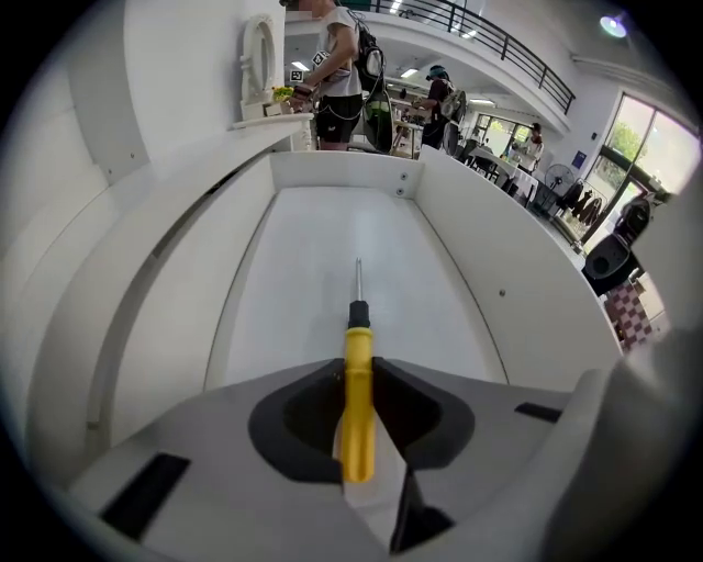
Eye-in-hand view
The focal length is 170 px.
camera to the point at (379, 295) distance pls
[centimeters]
~16.1 cm
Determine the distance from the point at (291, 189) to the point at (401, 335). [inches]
~12.2 in
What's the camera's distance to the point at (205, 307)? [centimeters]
~10.9 cm
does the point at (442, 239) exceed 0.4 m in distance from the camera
no
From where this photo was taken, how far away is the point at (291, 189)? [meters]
~0.282 m
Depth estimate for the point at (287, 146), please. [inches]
~9.7 in
